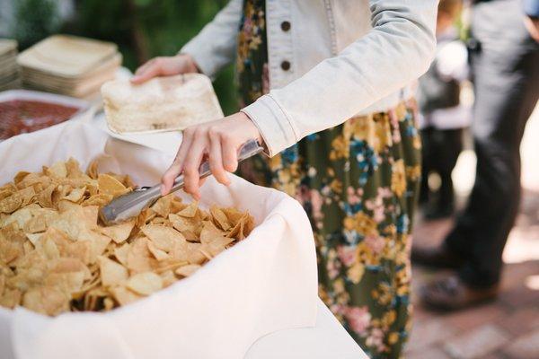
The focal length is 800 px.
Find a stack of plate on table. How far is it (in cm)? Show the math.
Position in the image: (69, 65)
Edge pixels: (20, 67), (120, 63)
Apparent size = sqrt((120 - 20)^2 + (67 - 63)^2) = 100 px
Actual size ≈ 24.0 cm
Depth = focal length * actual size / apparent size = 800 * 24.0 / 100 = 192.0 cm
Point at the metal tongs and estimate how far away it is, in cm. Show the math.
Position in the image: (154, 192)
Edge pixels: (101, 217), (260, 145)
Apparent size = sqrt((260 - 101)^2 + (217 - 145)^2) = 175 px
Actual size ≈ 24.2 cm
Depth = focal length * actual size / apparent size = 800 * 24.2 / 175 = 110.6 cm
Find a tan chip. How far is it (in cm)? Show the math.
Position in the image: (163, 236)
Edge pixels: (141, 229), (184, 241)
Apparent size = sqrt((184 - 141)^2 + (241 - 229)^2) = 45 px
Actual size ≈ 6.2 cm
Depth = focal length * actual size / apparent size = 800 * 6.2 / 45 = 110.2 cm
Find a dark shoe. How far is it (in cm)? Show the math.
Position in the image: (455, 293)
Edge pixels: (419, 293), (497, 293)
Apparent size = 497 - 419 = 78 px
Actual size ≈ 21.6 cm
Depth = focal length * actual size / apparent size = 800 * 21.6 / 78 = 221.5 cm
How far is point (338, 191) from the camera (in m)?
1.458
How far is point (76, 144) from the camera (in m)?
1.295
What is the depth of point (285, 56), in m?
1.361
